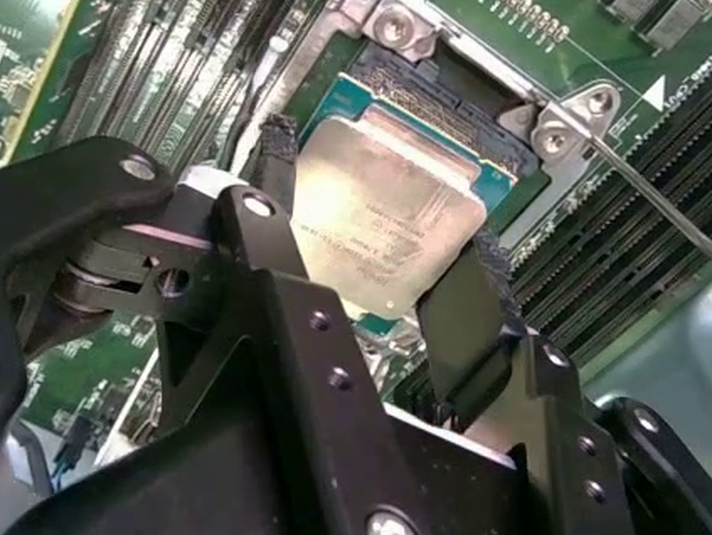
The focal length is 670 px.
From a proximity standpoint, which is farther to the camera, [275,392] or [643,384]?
[643,384]

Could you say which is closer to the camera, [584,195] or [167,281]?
[167,281]

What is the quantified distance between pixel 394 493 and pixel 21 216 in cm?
5.5

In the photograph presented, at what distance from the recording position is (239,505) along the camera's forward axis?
0.065 metres

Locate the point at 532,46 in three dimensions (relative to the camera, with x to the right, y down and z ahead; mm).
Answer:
(40, -50, 152)

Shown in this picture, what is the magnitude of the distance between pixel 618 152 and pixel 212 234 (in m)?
0.109

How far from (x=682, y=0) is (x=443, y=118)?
0.055 meters

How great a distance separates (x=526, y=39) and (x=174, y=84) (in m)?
0.081

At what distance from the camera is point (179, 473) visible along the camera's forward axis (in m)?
0.064

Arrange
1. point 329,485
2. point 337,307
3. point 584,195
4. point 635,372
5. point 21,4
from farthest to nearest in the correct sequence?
point 635,372, point 584,195, point 21,4, point 337,307, point 329,485

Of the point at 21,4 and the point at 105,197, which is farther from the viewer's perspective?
the point at 21,4

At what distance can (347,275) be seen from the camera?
0.152 metres

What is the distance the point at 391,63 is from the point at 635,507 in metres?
0.101

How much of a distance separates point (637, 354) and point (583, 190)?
5.7cm

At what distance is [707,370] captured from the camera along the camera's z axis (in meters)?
0.179

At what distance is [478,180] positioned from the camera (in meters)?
0.147

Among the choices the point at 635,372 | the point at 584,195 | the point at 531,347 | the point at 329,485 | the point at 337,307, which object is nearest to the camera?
the point at 329,485

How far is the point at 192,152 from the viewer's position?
165 mm

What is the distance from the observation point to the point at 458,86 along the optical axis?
156mm

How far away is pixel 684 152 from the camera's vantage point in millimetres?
164

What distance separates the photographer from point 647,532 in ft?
0.341

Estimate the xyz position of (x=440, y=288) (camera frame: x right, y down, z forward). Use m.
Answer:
(0.019, 0.005, 0.154)

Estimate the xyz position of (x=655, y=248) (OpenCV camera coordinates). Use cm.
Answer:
(7.8, -0.5, 17.7)
